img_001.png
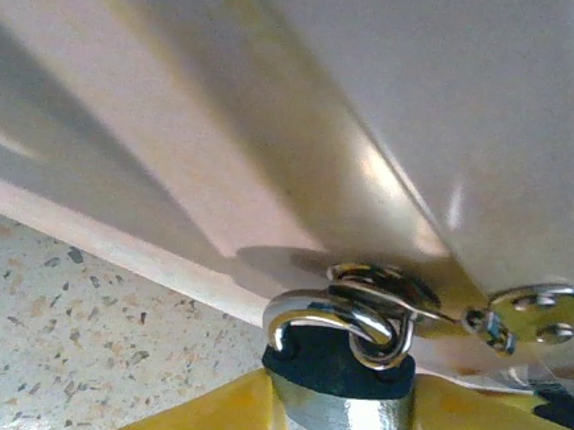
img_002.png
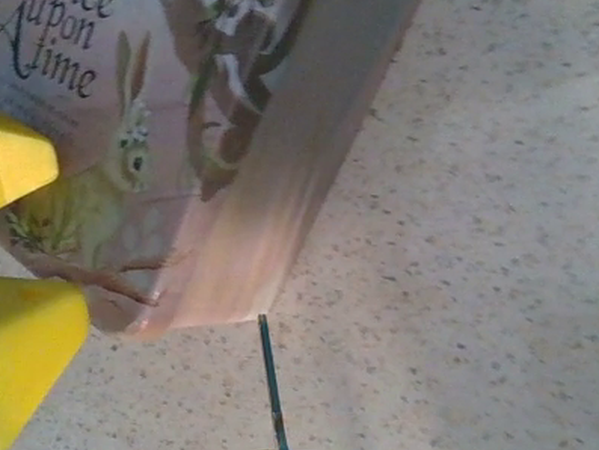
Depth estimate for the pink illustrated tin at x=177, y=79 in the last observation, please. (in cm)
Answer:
19.0 centimeters
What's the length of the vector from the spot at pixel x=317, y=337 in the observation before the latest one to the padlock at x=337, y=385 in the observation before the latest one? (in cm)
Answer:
1.0 centimeters
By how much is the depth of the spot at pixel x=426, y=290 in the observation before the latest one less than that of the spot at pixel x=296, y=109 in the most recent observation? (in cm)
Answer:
12.1 centimeters
